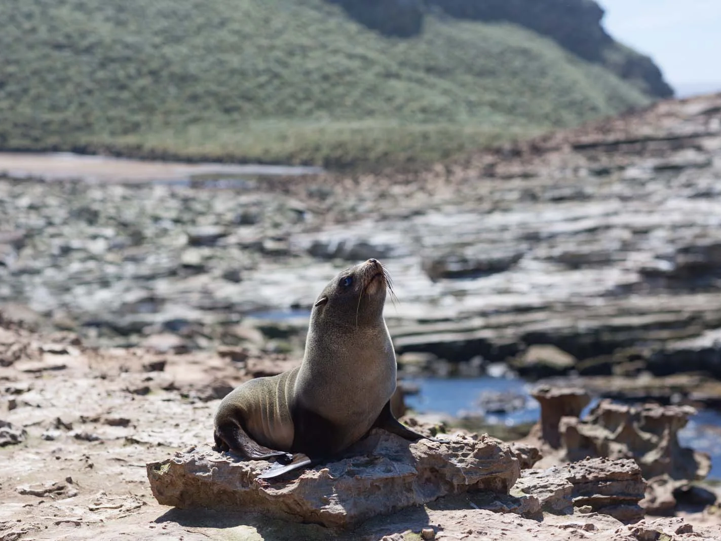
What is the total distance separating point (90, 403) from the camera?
794cm

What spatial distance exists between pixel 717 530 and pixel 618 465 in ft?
2.99

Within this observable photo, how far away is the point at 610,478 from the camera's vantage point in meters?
5.98

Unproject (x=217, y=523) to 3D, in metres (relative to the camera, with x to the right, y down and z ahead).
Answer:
(-0.74, 1.31, 4.99)

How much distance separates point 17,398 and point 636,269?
14.8 m

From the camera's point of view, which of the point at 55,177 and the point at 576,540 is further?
the point at 55,177

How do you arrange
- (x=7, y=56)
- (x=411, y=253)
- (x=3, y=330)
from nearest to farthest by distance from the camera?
(x=3, y=330) → (x=411, y=253) → (x=7, y=56)

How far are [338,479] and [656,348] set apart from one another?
1379cm

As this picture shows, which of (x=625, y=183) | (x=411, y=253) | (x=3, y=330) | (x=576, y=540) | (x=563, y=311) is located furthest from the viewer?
(x=625, y=183)

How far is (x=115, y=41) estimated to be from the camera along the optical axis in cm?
5801

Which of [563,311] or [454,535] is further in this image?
[563,311]

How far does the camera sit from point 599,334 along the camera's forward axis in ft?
59.2

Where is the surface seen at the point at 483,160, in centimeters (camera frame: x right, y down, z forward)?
(441, -394, 3474)

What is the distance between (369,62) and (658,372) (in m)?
50.6

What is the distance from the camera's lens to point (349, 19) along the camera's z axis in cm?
7318

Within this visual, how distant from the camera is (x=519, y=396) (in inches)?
632

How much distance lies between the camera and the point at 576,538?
182 inches

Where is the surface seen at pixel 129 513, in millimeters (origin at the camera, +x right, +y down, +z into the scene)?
(-1298, 1366, 5398)

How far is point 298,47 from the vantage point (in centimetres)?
6299

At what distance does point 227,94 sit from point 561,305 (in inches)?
1558

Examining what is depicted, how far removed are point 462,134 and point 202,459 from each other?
42334 millimetres

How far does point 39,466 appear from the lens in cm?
645

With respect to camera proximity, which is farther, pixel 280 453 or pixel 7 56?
pixel 7 56
